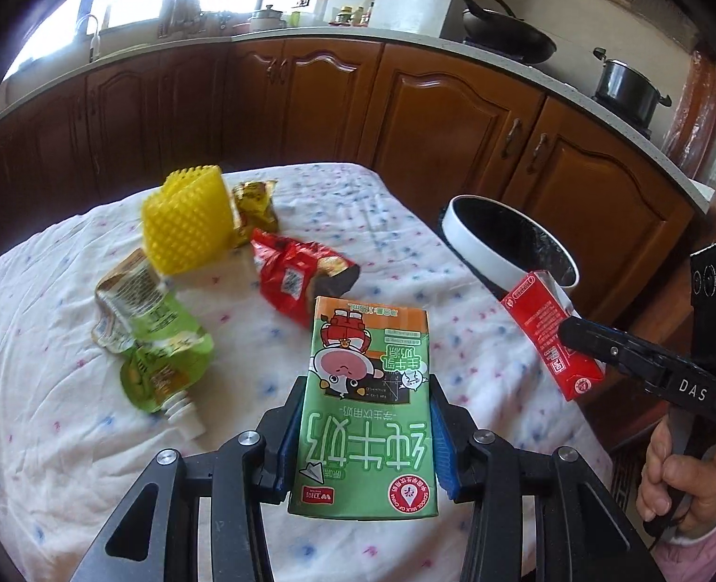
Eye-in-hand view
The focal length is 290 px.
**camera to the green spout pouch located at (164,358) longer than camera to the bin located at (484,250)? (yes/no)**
No

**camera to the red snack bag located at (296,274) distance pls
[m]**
0.197 m

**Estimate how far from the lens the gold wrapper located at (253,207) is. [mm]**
258 mm

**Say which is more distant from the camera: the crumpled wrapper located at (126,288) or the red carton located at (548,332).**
The crumpled wrapper

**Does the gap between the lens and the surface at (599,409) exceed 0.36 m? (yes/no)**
Yes

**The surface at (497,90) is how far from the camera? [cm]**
51.9 cm

